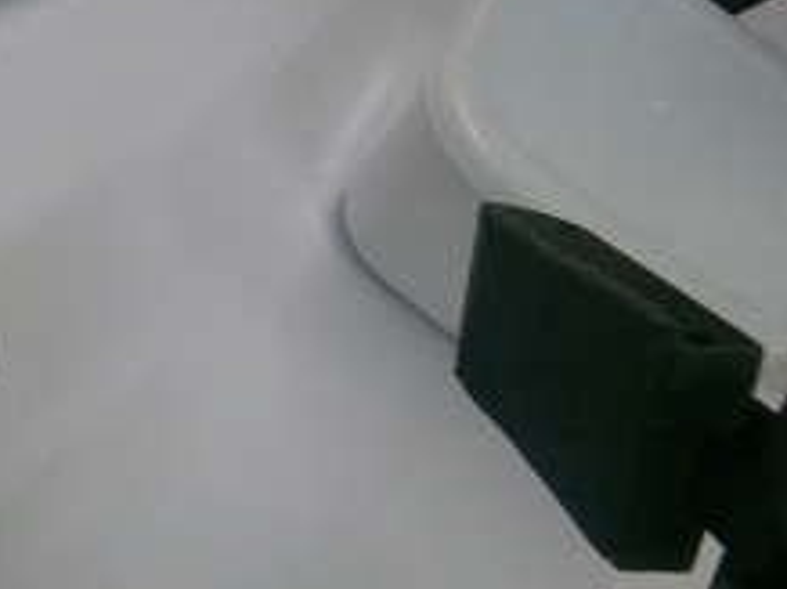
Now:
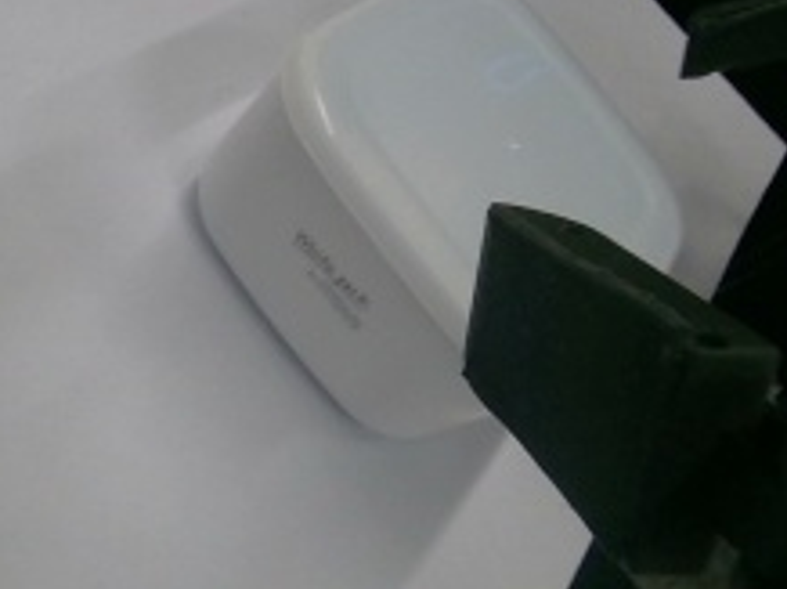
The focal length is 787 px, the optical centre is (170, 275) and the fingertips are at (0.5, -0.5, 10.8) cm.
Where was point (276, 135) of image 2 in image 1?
[423, 145]
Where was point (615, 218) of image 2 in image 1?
[764, 161]
